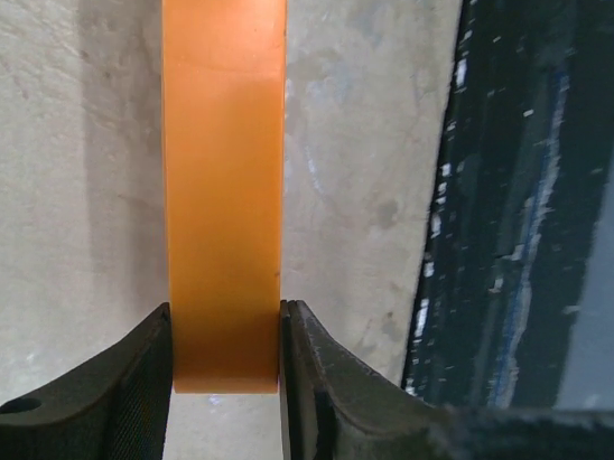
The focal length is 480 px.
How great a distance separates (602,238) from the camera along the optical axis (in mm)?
284

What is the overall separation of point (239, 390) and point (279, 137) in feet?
0.237

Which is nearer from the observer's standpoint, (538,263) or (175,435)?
(175,435)

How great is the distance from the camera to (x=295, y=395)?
0.346 feet

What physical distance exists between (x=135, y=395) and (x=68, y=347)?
0.093 metres

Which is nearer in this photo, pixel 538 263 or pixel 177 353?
pixel 177 353

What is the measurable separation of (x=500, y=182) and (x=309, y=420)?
0.631 ft

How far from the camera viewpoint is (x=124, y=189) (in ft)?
0.525

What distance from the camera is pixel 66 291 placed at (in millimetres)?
158

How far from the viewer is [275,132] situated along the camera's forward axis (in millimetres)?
122

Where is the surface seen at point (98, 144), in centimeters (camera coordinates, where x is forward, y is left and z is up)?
(15.3, 6.9, 2.8)

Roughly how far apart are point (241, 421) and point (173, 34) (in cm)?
15.6

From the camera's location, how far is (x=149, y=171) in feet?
0.536

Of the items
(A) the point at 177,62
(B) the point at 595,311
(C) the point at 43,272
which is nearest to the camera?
(A) the point at 177,62

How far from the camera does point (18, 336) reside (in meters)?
0.153

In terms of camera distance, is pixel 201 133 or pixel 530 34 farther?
pixel 530 34

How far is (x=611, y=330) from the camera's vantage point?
0.308 metres

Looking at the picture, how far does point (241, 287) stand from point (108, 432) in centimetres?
6.4

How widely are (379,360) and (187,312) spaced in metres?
0.130

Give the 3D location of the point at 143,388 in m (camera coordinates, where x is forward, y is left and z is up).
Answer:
(0.092, 0.032, -0.031)

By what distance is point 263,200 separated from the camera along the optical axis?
0.410 ft

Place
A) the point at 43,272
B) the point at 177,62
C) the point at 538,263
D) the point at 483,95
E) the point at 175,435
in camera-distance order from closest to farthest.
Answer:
1. the point at 177,62
2. the point at 43,272
3. the point at 175,435
4. the point at 483,95
5. the point at 538,263

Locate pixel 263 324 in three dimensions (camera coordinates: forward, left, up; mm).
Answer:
(133, 12, -26)
